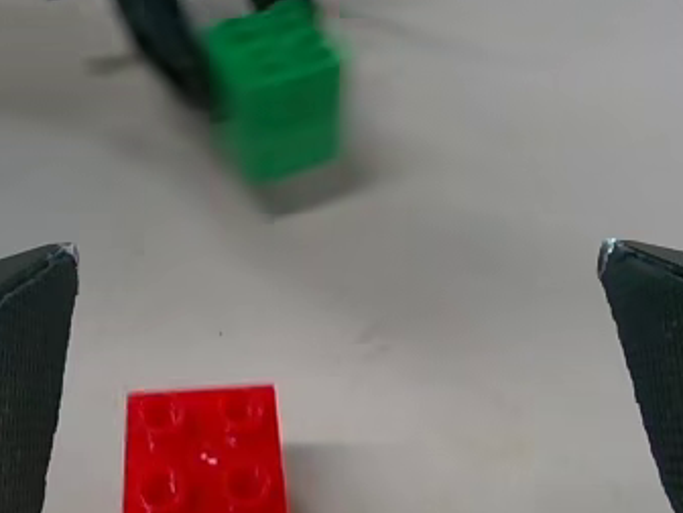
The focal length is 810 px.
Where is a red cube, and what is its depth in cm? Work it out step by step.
Position in the image: (208, 493)
Edge pixels: (122, 501), (287, 492)
Apparent span = √((287 − 122)² + (501 − 492)²) = 165 px
Real span ≈ 3.0 cm
Distance from the camera = focal length × real span / apparent span = 810 × 3.0 / 165 = 14.7 cm
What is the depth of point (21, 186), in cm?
25.6
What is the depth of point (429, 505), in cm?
18.1
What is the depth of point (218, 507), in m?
0.145
